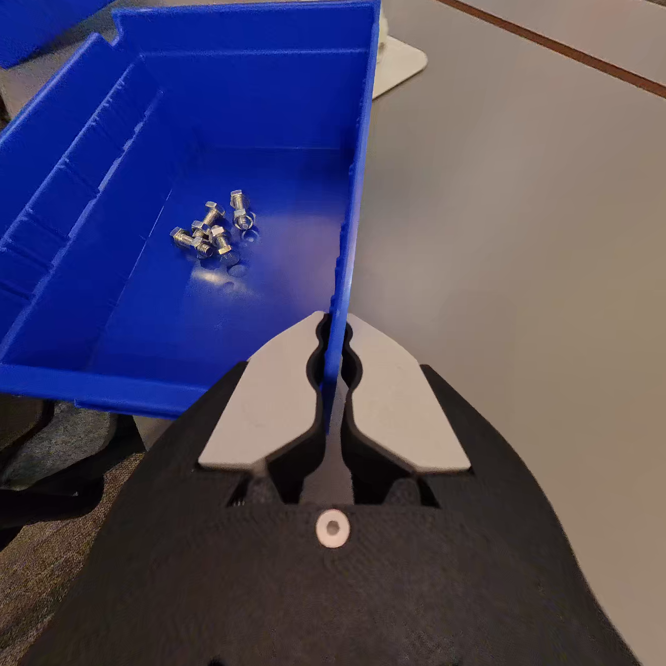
how much farther the carpet located at (54,540) is than the table located at (504,216): 625 millimetres
how much farther the spot at pixel (570,436) is than the spot at pixel (342,444): 92 millimetres
how much farther the spot at pixel (145,145) is than the spot at pixel (544,359): 49 millimetres
how much farther the spot at pixel (107,370) is than the spot at pixel (381,511): 154 millimetres
sensor-to-spot at pixel (518,124) distance: 291 millimetres
est. distance the table located at (504,216) to the carpet located at (54,540): 1413 millimetres
